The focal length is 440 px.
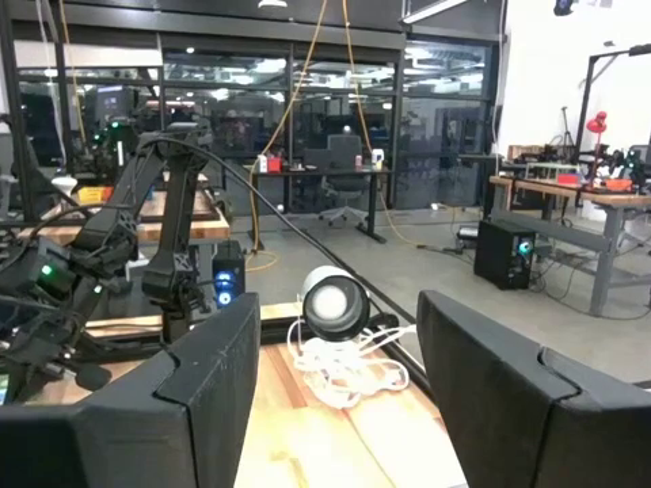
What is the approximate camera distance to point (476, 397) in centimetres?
8.1

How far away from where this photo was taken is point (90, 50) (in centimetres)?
422.6

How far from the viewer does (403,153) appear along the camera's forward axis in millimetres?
5373

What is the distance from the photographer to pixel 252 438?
1.925 feet

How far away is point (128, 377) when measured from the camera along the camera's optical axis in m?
0.065

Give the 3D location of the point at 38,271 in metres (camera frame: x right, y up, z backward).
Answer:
(-0.352, -0.034, -0.524)

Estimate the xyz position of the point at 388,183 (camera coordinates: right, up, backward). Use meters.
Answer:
(0.761, 0.735, -5.431)

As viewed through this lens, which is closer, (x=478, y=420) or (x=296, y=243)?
(x=478, y=420)

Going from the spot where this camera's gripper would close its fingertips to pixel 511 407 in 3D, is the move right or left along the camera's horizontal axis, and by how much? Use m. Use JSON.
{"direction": "right", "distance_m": 0.024}

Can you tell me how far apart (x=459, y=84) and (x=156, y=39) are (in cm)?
343.4

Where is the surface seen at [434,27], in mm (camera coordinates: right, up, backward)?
(1255, 2495, -5123)

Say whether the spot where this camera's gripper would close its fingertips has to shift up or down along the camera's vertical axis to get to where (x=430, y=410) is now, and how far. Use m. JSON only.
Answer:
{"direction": "down", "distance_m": 0.228}

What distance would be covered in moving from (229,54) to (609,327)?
4.167 metres

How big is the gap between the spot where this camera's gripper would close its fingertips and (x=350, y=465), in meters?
0.507

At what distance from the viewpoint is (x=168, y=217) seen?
749mm

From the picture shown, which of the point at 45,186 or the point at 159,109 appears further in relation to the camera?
the point at 159,109

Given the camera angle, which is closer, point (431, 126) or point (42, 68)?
point (42, 68)

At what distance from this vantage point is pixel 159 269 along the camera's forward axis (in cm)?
74.6

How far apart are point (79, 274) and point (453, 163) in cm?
540.9

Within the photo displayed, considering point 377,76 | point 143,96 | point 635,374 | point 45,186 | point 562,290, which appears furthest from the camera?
point 377,76

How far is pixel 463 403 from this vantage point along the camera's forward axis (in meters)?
0.086

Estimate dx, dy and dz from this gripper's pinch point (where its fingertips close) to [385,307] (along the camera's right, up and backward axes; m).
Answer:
(0.423, -0.433, -3.091)

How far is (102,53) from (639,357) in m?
5.042

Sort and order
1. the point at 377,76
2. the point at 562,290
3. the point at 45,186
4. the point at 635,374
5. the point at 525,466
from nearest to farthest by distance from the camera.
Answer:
the point at 525,466, the point at 45,186, the point at 635,374, the point at 562,290, the point at 377,76

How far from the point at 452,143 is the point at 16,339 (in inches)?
215.43

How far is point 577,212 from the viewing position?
11.705 feet

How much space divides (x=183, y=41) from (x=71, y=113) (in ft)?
4.764
